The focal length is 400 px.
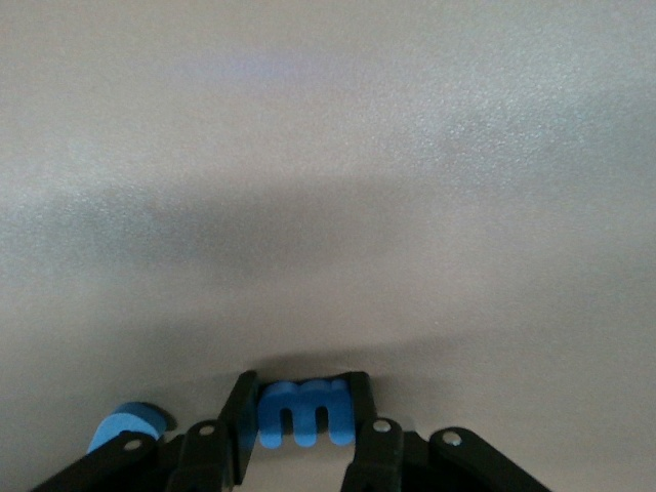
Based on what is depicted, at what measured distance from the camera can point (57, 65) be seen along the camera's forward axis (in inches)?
5.44

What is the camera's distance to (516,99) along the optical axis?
136mm

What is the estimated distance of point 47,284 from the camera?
0.498 ft

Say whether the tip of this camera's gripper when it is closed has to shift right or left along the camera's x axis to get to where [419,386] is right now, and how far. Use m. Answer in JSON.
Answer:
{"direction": "right", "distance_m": 0.046}

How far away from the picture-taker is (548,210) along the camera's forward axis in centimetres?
14.2

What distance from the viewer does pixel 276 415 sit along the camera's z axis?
0.470ft

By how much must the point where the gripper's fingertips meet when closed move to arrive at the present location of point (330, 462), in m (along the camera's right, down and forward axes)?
(0.011, 0.028, -0.003)

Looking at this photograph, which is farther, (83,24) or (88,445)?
(88,445)

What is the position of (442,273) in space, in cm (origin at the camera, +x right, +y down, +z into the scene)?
(4.1, 0.9, 14.7)

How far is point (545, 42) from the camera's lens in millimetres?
133

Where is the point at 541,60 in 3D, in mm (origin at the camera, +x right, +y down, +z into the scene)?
(72, -64, 134)

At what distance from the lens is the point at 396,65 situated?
0.135m

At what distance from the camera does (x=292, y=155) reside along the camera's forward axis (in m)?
0.141

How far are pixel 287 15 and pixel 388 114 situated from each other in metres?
0.048

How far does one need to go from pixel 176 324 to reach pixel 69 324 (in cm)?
4.3

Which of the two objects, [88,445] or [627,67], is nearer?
[627,67]

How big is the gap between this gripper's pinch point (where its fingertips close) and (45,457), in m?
0.112

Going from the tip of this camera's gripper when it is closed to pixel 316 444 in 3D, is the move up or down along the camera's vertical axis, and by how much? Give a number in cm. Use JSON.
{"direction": "down", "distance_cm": 2.0}

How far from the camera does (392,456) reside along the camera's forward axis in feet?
0.326

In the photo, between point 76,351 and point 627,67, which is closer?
point 627,67

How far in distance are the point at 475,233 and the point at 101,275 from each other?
141mm

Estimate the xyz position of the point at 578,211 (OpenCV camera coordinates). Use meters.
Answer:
(0.089, -0.013, 0.142)

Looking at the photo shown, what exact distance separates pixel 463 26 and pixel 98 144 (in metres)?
0.134

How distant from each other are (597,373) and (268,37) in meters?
0.174
